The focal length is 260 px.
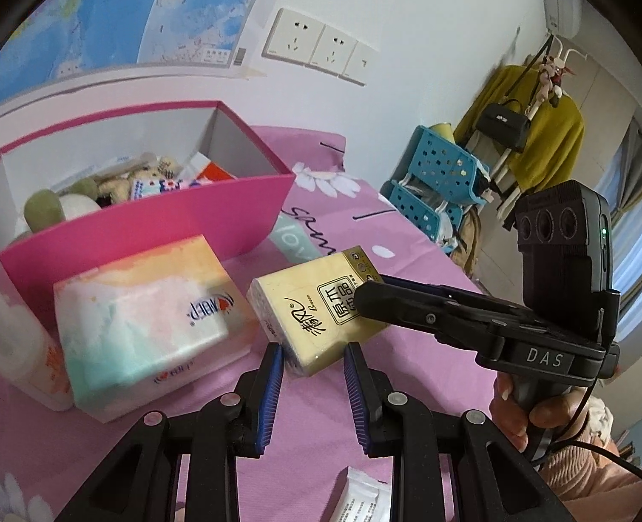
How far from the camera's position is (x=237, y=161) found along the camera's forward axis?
267 millimetres

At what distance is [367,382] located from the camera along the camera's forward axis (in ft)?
0.28

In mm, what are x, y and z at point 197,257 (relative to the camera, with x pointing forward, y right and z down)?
(166, -85, -3)

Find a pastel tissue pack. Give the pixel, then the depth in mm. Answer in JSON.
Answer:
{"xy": [143, 306], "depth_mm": 123}

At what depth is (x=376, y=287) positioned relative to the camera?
12.6 cm

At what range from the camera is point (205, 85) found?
0.904 feet

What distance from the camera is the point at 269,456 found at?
0.14 meters

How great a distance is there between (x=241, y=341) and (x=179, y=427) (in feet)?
0.32

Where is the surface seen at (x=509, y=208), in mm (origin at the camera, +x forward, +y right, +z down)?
(843, 764, -227)

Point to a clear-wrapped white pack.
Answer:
[4, 323]

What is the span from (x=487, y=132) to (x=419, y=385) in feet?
3.38

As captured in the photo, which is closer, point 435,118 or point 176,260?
point 176,260

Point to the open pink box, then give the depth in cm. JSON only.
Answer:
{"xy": [143, 221], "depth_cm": 13.9}

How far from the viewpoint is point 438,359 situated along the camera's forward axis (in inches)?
10.12

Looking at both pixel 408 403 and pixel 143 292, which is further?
pixel 143 292

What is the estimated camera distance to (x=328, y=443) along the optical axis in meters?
0.16

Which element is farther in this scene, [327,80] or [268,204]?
[327,80]

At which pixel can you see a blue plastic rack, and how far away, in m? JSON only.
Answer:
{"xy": [436, 175], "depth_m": 0.723}

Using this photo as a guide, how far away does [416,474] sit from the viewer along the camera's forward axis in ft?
0.14

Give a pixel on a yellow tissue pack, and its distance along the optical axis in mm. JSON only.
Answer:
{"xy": [313, 315], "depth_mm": 122}

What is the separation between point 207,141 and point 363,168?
0.49 meters

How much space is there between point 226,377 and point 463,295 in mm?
178

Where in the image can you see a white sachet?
[360,506]
